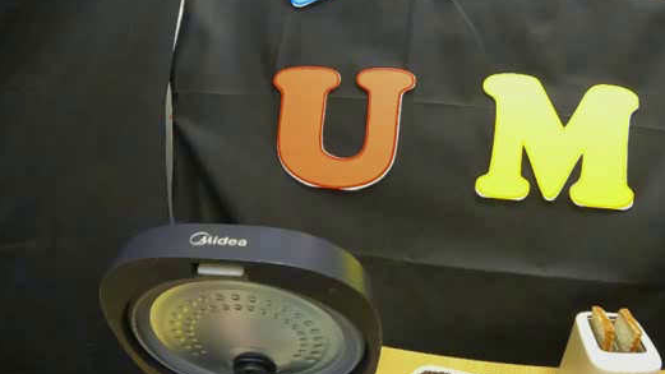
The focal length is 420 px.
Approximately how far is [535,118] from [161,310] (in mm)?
756

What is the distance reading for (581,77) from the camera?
0.698m

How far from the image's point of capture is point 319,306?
0.919 feet

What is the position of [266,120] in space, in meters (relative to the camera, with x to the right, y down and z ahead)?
(-0.156, -0.174, 0.925)

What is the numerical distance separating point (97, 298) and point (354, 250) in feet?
2.067

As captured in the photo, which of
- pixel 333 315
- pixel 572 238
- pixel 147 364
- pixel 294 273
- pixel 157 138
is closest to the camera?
pixel 294 273

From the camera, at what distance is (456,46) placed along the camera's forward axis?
2.569ft

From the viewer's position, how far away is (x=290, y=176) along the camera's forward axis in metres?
0.910

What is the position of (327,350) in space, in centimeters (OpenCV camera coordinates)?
(-0.8, 15.3, 31.3)

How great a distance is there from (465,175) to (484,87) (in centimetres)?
21.3

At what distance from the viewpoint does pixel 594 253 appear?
692 mm

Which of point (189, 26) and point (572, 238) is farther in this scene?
point (189, 26)

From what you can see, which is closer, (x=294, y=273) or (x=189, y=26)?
(x=294, y=273)

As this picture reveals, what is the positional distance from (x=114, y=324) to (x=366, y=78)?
2.399 ft

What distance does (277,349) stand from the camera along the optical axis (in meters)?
0.322

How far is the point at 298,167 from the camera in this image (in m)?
0.903

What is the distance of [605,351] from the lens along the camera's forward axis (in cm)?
42.3

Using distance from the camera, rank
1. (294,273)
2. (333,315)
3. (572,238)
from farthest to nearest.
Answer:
(572,238), (333,315), (294,273)

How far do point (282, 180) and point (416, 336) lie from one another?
492 millimetres

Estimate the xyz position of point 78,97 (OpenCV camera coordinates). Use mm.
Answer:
(-576, -229, 760)

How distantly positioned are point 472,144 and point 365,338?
605 mm

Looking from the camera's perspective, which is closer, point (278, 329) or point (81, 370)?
point (278, 329)

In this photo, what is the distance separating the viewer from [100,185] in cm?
82.8
